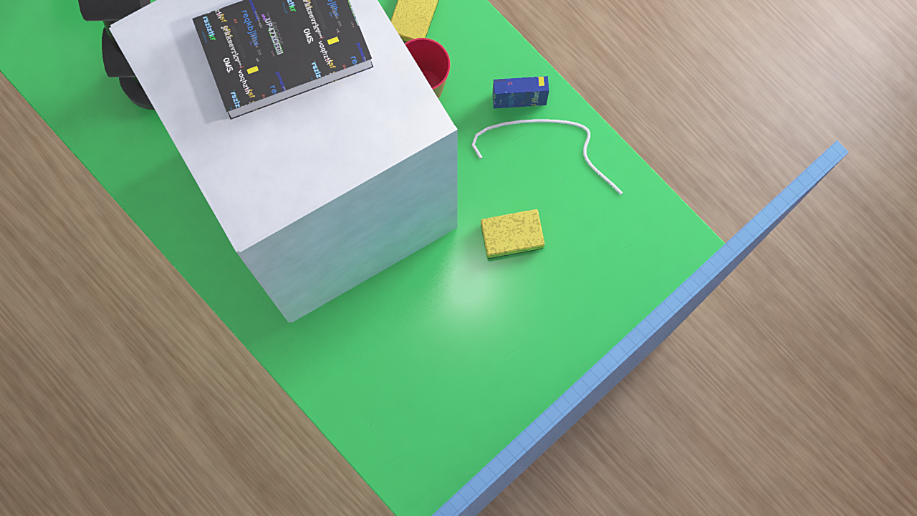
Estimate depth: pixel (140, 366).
Approximately 3.04 meters
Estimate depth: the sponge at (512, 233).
Approximately 2.22 meters
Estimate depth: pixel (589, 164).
Approximately 2.27 meters
